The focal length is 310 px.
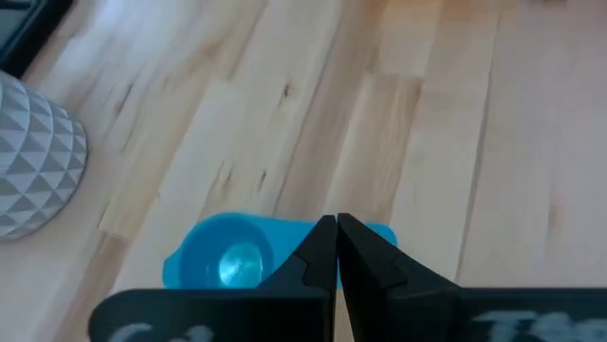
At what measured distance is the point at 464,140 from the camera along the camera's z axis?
215mm

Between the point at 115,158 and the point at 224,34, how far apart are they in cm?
16.1

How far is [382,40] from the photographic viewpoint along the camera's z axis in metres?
0.267

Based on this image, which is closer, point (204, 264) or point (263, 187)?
point (204, 264)

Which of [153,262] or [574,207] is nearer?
[574,207]

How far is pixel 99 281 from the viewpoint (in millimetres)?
230

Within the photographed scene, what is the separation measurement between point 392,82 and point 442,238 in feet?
0.420

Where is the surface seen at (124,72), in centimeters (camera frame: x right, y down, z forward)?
(-19.4, -10.8, 32.5)

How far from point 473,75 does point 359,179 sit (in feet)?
0.396

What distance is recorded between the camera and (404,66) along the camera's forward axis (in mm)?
251

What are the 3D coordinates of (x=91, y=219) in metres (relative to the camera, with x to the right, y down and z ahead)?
(-0.180, 0.039, 0.255)

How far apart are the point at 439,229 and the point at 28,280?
0.315m

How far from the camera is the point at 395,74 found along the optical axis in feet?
0.817

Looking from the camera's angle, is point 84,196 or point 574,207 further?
point 84,196

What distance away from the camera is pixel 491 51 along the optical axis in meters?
0.239

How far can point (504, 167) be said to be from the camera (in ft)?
0.660

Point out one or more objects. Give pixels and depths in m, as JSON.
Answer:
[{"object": "light blue cup", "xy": [237, 261], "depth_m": 0.197}]

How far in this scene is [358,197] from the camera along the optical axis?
21.4cm
